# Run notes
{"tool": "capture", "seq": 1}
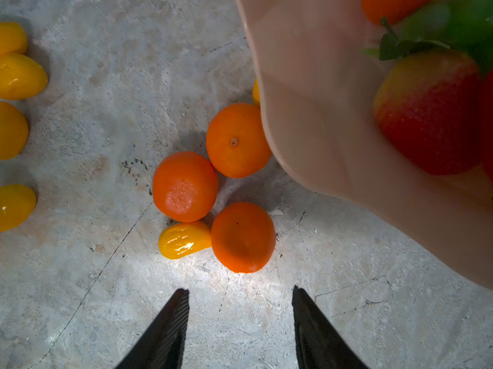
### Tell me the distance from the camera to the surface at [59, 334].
17.2 cm

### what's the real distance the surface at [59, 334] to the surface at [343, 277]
23.8 cm

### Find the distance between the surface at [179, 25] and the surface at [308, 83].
10.0 cm

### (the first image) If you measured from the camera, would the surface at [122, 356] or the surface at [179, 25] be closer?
the surface at [179, 25]

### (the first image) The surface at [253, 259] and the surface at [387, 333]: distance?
12.5 cm

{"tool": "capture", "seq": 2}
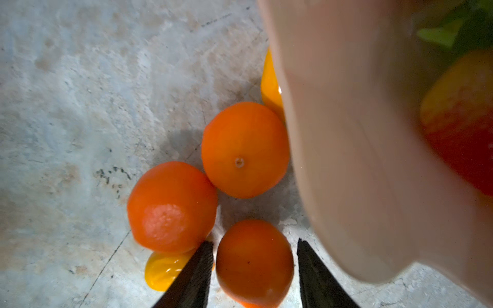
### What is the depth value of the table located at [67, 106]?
9.7 cm

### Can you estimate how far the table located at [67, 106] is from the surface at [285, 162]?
12.3 cm

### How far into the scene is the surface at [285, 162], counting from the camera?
7.6 cm

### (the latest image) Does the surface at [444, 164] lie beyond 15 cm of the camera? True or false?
false

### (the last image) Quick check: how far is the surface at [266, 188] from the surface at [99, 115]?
10.1 cm

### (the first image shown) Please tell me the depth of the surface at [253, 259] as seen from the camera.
12.5 cm

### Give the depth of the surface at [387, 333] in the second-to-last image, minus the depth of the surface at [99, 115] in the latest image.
6.3 cm

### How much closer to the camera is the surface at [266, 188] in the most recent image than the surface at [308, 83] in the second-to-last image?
3.4 cm

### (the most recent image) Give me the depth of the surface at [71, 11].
8.8 cm

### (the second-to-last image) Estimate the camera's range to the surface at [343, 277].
15.7 cm

